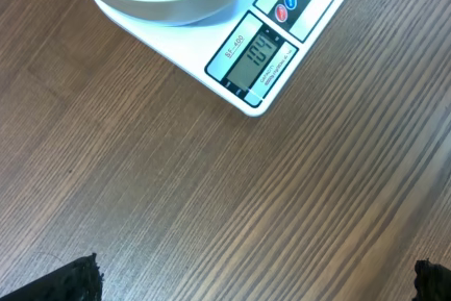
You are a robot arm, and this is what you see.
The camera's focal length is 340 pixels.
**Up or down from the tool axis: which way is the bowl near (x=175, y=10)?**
up

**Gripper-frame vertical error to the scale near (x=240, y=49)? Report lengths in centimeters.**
up: 2.9 centimeters

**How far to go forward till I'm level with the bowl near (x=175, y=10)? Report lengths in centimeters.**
16.6 centimeters

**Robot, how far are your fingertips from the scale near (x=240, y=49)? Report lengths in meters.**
0.229 meters

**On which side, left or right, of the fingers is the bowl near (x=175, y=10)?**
left

